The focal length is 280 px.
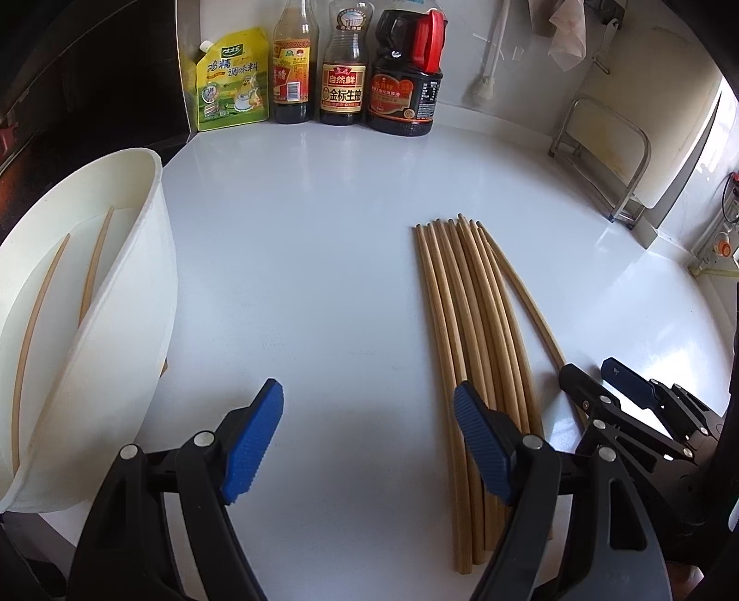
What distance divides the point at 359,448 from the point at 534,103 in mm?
600

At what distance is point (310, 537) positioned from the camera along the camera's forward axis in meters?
0.099

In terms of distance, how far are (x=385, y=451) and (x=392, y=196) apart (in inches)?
8.43

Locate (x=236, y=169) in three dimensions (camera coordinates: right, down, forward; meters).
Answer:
(-0.147, -0.156, 0.262)

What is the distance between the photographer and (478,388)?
14.5 cm

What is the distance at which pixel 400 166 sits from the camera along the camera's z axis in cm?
28.6

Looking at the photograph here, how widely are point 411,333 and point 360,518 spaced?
108mm

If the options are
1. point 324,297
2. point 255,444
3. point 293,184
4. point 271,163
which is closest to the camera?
point 255,444

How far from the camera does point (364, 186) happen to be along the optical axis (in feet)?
0.831

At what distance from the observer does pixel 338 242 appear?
0.205 m

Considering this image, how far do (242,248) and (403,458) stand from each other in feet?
0.584

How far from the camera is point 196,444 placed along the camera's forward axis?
0.067 meters

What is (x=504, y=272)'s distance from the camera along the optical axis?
0.678 ft

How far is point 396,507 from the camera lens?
0.112m

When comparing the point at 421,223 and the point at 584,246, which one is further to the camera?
the point at 584,246

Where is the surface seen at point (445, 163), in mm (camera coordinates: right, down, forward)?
(93, -179, 305)
